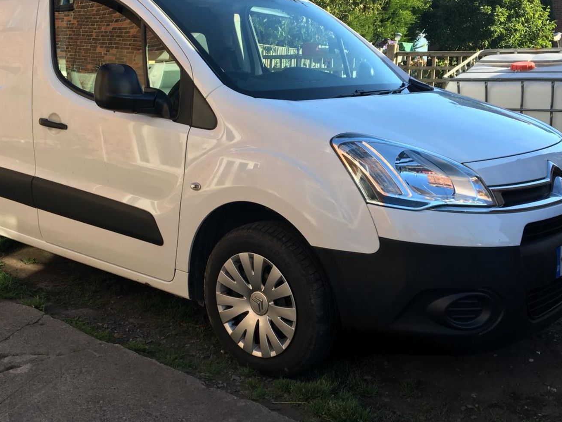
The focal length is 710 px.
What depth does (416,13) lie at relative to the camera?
113ft

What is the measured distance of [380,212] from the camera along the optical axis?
9.41ft

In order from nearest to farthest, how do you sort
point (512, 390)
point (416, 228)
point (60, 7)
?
point (416, 228), point (512, 390), point (60, 7)

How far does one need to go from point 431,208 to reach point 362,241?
1.00ft

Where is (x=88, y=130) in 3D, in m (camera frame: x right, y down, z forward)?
(-1.04, -0.44, 3.77)

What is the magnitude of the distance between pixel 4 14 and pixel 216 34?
1.53 m

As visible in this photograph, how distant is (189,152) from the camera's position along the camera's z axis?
3380mm

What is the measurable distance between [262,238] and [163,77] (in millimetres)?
1036

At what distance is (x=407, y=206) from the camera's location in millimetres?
2862

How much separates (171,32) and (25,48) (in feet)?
3.77

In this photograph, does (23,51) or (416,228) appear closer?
(416,228)

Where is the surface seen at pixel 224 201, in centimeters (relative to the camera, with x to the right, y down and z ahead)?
(-26, -4, 327)

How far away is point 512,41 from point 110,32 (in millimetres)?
31060

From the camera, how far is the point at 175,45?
11.5 feet

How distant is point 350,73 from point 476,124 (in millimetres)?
836

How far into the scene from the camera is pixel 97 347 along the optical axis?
3.55m

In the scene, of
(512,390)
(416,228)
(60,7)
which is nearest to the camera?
(416,228)

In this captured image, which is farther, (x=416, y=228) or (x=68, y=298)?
(x=68, y=298)

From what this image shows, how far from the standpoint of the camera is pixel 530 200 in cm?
309

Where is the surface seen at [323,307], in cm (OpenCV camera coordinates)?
(18, 42, 308)

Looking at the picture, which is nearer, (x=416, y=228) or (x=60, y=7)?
(x=416, y=228)

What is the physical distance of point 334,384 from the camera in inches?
128

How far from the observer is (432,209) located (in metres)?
2.86
